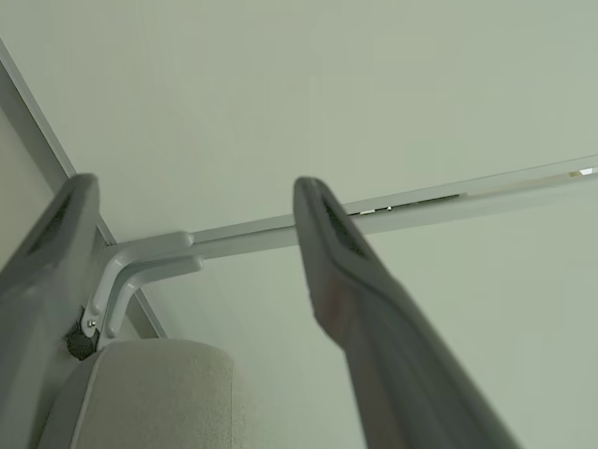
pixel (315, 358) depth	47.8 in
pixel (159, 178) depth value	33.6 in
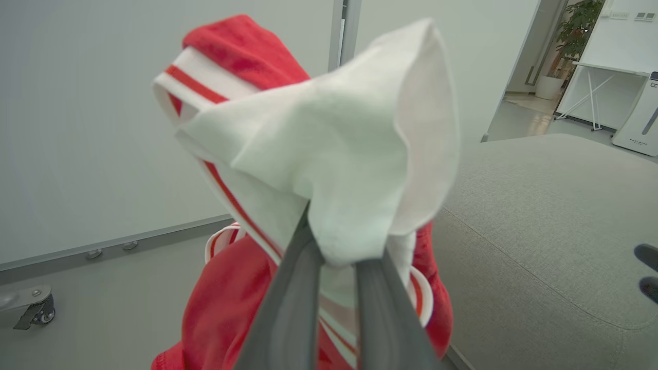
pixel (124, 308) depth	22.1 in
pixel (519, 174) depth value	22.0 in
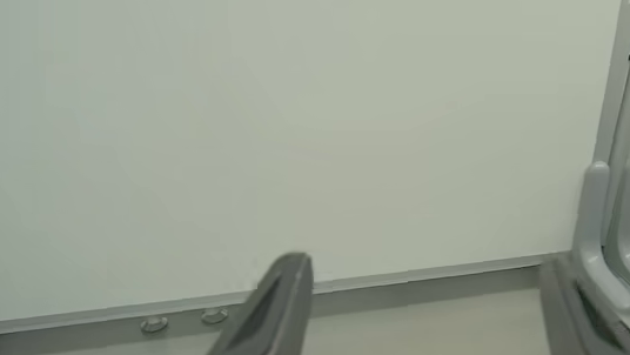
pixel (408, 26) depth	28.4 in
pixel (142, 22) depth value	27.0 in
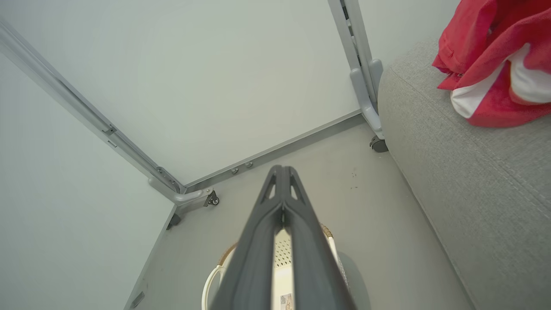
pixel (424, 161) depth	12.4 in
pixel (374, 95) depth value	30.2 in
